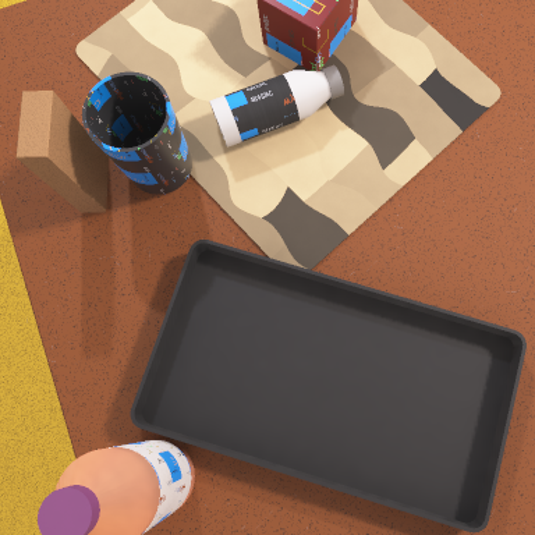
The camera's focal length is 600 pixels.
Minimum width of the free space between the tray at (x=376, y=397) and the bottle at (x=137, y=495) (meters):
0.005
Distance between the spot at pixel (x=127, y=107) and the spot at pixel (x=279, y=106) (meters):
0.137
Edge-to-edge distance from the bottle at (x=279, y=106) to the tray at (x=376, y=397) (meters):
0.096
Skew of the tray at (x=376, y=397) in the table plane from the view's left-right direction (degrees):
18
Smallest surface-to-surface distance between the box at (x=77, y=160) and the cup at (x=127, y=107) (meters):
0.016
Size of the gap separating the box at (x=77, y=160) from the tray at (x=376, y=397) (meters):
0.100
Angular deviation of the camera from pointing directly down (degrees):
14
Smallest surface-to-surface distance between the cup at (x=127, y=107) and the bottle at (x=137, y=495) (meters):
0.227
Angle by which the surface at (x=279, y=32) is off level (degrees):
90
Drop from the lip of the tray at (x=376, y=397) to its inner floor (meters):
0.025
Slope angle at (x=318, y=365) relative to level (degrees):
0
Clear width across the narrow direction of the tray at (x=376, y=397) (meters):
0.168
